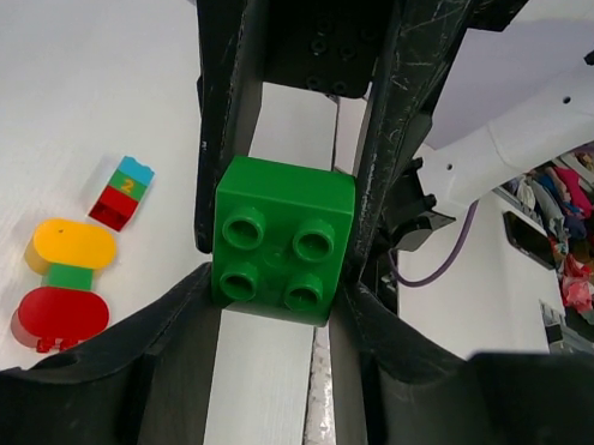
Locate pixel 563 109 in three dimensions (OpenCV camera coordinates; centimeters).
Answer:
(23.2, -9.8, 40.8)

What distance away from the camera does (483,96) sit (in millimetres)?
785

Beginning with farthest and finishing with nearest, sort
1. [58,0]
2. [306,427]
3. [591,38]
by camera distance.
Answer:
[591,38]
[58,0]
[306,427]

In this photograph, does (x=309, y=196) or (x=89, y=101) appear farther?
(x=89, y=101)

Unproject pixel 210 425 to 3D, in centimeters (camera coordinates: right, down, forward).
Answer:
(-7.5, 17.5, 40.2)

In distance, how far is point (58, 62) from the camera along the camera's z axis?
18.35 inches

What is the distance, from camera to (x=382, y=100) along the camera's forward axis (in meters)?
0.11

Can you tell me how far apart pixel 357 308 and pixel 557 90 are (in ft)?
1.32

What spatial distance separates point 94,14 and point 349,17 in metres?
0.48

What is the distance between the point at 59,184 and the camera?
0.41m

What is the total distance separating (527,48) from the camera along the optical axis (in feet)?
2.33

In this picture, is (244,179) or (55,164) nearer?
(244,179)

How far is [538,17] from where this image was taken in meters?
0.27

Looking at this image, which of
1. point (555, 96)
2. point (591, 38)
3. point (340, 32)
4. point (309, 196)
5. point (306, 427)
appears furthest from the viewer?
point (591, 38)

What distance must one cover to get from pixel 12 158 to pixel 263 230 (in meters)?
0.38

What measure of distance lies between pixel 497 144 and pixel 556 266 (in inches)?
25.77

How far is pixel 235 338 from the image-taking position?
17.84 inches

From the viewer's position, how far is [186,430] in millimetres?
102

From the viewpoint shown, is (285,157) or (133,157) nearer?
(133,157)

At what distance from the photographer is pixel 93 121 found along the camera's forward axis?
1.512 ft

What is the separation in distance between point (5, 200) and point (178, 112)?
0.22 metres

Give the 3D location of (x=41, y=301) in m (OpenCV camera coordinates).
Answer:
(-0.184, 0.057, 0.333)

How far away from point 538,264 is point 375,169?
94.8 centimetres
